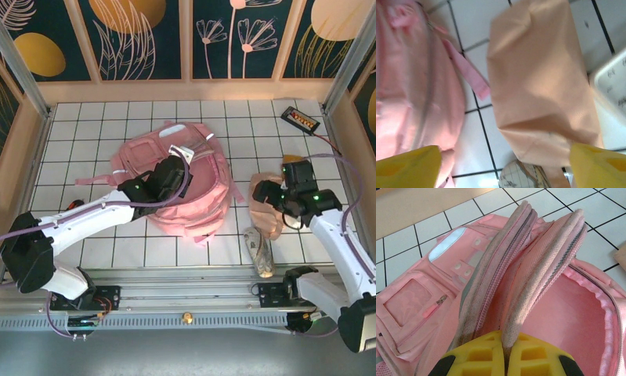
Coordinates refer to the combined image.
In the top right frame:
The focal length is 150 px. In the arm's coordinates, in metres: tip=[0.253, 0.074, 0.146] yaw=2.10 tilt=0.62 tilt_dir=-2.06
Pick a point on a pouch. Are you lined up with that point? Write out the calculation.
Pouch: at (540, 78)
Spot straight below the gripper: (532, 129)
Offset right in the picture ≈ 0.012 m
Offset up in the picture ≈ 0.059 m
Picture right, in the arm's axes = (cos(yaw), sin(yaw)) = (cos(2.10), sin(2.10)) = (-0.505, 0.863)
Picture up, in the arm's axes = (-sin(yaw), cos(yaw)) = (-0.863, -0.505)
Move = offset right * picture right + offset up * picture up = 0.012 * (-0.505, 0.863) + 0.059 * (-0.863, -0.505) = (-0.057, -0.019) m
New position = tip + move = (0.253, 0.074) + (-0.057, -0.019) = (0.196, 0.055) m
Distance to move = sqrt((-0.057)^2 + (-0.019)^2) = 0.060 m
Lined up (within 0.02 m)? 0.060 >= 0.02, so no
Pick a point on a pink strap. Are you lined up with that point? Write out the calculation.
Pink strap: at (467, 72)
Spot straight below the gripper: (532, 129)
Offset right in the picture ≈ -0.107 m
Offset up in the picture ≈ 0.082 m
Picture right, in the arm's axes = (cos(yaw), sin(yaw)) = (cos(2.10), sin(2.10)) = (-0.505, 0.863)
Picture up, in the arm's axes = (-sin(yaw), cos(yaw)) = (-0.863, -0.505)
Move = offset right * picture right + offset up * picture up = -0.107 * (-0.505, 0.863) + 0.082 * (-0.863, -0.505) = (-0.017, -0.134) m
New position = tip + move = (0.253, 0.074) + (-0.017, -0.134) = (0.236, -0.060) m
Distance to move = sqrt((-0.017)^2 + (-0.134)^2) = 0.135 m
Lined up (within 0.02 m)? 0.135 >= 0.02, so no
